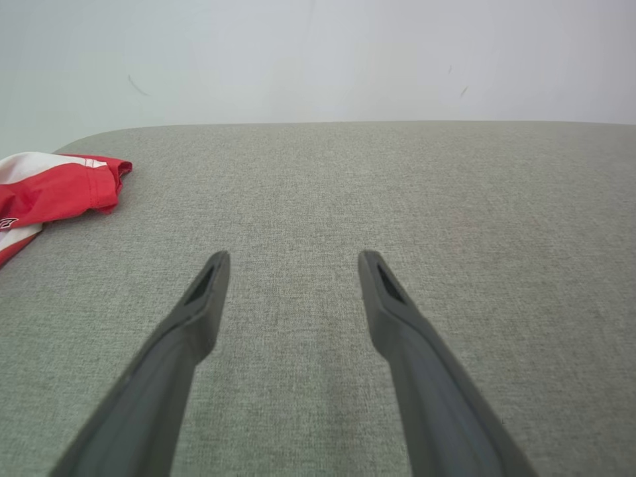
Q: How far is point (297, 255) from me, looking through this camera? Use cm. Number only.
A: 20.4
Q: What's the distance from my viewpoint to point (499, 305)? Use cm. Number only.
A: 18.1
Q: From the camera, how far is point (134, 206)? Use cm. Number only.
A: 24.2
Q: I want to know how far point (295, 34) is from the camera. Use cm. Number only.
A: 50.3
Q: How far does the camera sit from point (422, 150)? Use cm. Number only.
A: 31.5
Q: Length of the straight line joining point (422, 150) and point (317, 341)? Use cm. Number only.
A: 22.5
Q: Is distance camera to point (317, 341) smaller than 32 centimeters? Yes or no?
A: Yes.
